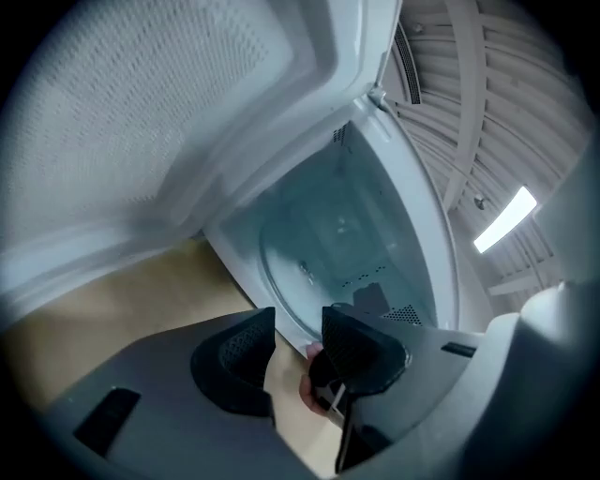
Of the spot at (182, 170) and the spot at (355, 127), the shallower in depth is the spot at (182, 170).
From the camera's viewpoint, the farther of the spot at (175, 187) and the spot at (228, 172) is the spot at (228, 172).
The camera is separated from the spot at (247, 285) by 16 cm.
